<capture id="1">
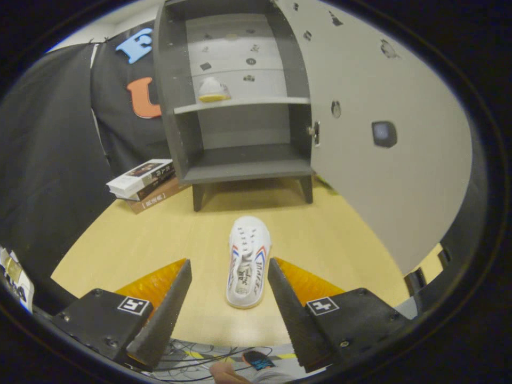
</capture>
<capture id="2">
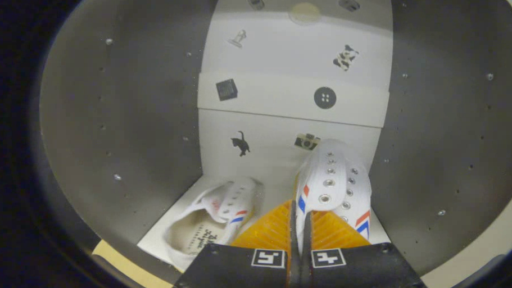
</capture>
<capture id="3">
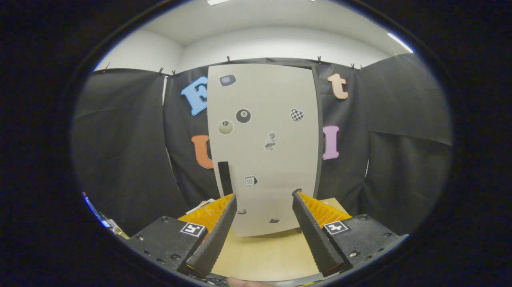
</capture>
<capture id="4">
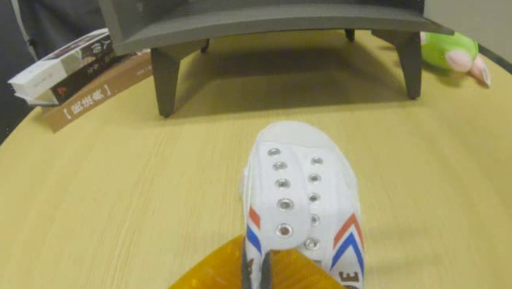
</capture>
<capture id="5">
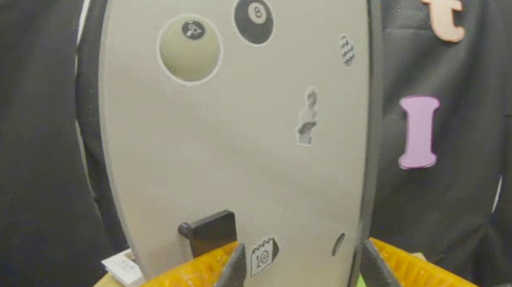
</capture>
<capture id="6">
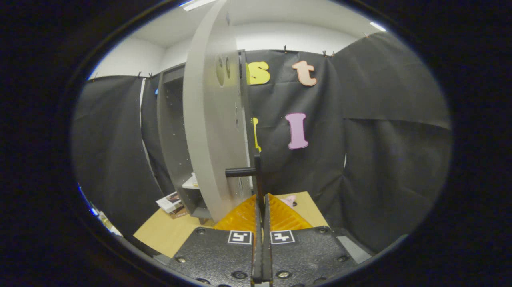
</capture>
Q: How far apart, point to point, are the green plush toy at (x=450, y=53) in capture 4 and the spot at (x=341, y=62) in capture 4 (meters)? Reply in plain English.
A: About 0.207 m, straight-line.
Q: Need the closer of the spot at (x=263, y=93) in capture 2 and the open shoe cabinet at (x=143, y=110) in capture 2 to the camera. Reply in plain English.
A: It's the open shoe cabinet at (x=143, y=110) in capture 2.
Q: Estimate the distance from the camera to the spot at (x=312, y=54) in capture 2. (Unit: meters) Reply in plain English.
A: 0.261 m from the camera.
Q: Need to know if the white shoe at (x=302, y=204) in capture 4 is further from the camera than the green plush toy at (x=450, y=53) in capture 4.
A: nope
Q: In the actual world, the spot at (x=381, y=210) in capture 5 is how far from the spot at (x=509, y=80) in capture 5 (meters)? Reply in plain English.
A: Best guess: 0.866 m.
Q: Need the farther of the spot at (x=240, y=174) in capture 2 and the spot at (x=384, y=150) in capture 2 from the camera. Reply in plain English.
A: The farther one is the spot at (x=240, y=174) in capture 2.
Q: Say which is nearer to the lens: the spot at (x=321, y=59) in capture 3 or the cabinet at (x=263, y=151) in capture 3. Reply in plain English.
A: The cabinet at (x=263, y=151) in capture 3.
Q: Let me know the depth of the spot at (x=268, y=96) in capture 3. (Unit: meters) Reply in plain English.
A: The camera is 0.364 m from the spot at (x=268, y=96) in capture 3.
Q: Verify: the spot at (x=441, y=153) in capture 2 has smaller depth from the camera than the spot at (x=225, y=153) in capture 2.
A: yep
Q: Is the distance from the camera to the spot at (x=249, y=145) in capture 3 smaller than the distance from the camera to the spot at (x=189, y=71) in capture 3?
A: yep
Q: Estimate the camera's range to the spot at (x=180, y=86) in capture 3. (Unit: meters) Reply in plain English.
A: Roughly 0.883 m.
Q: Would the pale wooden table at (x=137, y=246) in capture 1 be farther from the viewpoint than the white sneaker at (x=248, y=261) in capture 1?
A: yep
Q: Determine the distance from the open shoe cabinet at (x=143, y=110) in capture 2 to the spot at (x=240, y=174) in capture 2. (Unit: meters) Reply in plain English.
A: Approximately 0.227 m.
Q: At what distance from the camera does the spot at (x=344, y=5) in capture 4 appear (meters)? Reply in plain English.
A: Roughly 0.261 m from the viewpoint.
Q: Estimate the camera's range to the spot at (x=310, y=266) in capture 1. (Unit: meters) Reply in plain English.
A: I'd estimate 0.313 m.
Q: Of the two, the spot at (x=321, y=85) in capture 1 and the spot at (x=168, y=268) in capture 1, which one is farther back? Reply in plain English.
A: The spot at (x=321, y=85) in capture 1 lies farther out.
